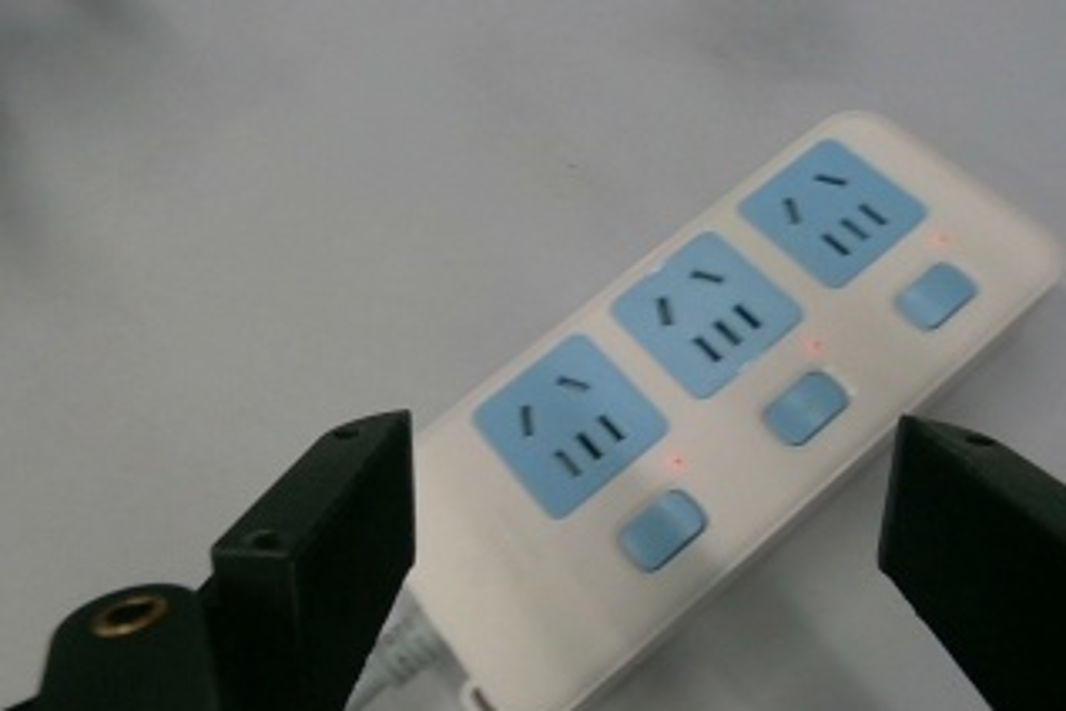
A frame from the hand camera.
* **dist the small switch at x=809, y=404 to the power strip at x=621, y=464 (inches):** 1.7
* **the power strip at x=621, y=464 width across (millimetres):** 68
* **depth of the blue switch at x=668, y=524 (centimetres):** 15.5
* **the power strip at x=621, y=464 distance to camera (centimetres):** 16.1
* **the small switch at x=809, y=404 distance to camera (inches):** 6.4
